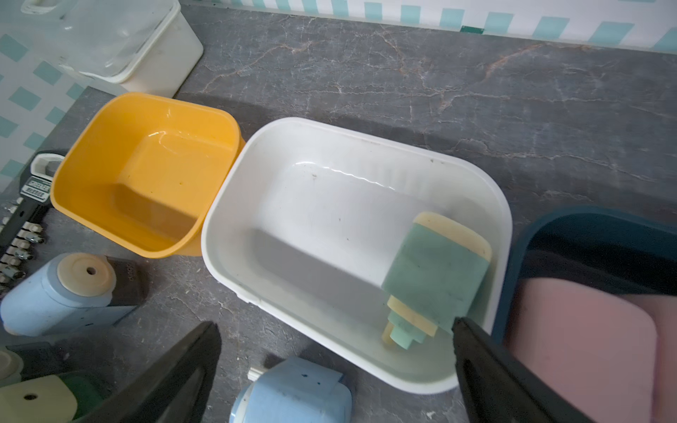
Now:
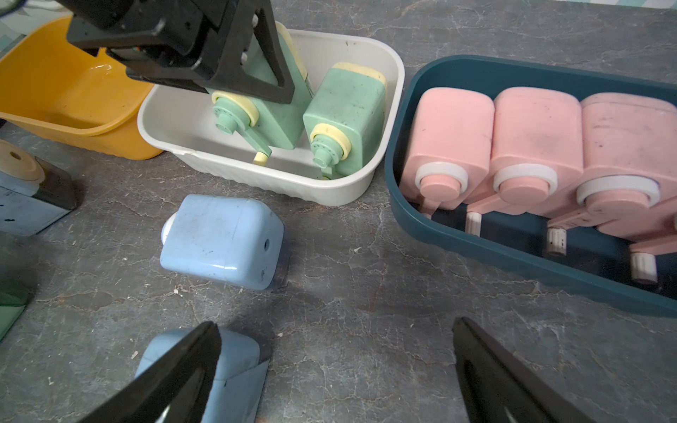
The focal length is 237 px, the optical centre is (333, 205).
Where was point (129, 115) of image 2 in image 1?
[193, 236]
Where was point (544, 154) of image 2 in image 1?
out of view
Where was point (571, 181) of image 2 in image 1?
out of view
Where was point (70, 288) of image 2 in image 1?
hidden
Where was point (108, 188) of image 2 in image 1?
[169, 280]
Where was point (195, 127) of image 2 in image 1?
[251, 221]
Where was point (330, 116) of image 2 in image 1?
[418, 305]
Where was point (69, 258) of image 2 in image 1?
[139, 358]
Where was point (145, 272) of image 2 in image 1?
hidden
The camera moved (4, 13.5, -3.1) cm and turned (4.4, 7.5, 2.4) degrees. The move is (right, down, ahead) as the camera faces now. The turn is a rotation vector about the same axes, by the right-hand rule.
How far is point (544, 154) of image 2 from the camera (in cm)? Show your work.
Same point in image 1: out of view, so can't triangulate
Depth: about 15.2 cm
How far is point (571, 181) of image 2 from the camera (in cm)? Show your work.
Same point in image 1: out of view, so can't triangulate
Depth: about 15.6 cm
